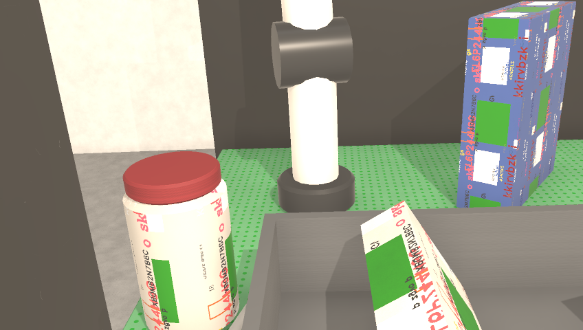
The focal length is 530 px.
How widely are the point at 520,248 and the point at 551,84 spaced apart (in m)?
0.243

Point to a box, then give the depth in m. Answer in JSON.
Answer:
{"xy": [512, 101], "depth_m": 0.525}

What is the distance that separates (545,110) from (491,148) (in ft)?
0.315

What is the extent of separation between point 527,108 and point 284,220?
0.283 meters

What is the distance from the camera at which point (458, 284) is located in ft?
1.332

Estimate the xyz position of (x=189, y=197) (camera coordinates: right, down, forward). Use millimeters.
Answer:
(-71, 23, 373)

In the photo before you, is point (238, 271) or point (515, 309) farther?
point (238, 271)

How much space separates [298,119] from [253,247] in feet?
0.475

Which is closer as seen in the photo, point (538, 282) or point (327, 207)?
point (538, 282)

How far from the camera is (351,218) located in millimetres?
435

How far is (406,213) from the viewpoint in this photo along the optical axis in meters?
0.380

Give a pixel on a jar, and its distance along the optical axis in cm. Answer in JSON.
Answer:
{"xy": [181, 241], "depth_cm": 37.8}

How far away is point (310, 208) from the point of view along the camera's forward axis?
0.588 m

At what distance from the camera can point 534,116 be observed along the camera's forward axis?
564 mm

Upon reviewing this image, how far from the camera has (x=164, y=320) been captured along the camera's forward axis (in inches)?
15.94

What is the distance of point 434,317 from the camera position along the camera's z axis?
275 mm

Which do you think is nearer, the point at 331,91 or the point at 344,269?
the point at 344,269

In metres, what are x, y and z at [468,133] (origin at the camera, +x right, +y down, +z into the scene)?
(0.188, -0.033, 0.565)

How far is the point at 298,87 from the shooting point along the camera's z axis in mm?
561
